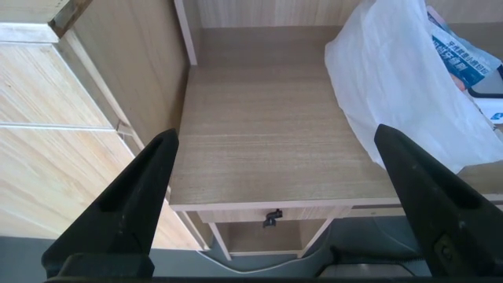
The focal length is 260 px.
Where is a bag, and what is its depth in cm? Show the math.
Position in the image: (397, 90)
Endpoints: (350, 126), (447, 71)
Apparent span = sqrt((447 - 350)**2 + (126 - 71)**2) = 112 px
Physical span ~ 16.1 cm
Depth = focal length * physical span / apparent span = 260 * 16.1 / 112 = 37.4 cm
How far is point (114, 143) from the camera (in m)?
0.353
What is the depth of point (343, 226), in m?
1.048
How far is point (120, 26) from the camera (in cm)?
31.2
